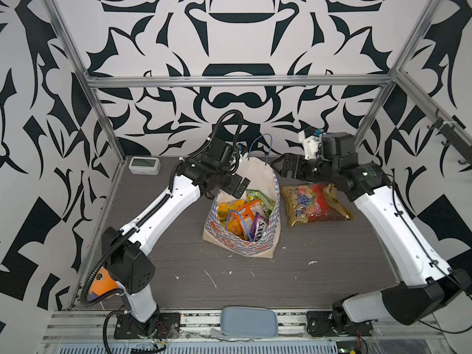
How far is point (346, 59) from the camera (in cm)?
90.4
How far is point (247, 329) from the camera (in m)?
0.719
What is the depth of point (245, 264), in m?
0.878
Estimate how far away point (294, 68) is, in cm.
93.7
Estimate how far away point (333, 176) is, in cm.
53.5
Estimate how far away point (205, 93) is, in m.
1.015
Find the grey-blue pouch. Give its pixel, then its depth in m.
(236, 322), 0.733 m
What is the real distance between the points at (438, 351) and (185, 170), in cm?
91.3
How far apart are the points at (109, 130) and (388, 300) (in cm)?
118.1
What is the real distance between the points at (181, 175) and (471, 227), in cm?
79.8
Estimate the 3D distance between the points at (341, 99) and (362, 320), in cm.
84.3
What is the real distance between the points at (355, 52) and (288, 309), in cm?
94.7
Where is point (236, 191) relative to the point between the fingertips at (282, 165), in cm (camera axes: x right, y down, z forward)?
-14.1, 7.9, -0.8
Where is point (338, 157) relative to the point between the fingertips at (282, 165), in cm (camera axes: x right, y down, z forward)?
7.6, -0.5, -20.5
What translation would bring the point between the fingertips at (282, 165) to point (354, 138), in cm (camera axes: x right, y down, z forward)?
11.0, -4.8, -20.8
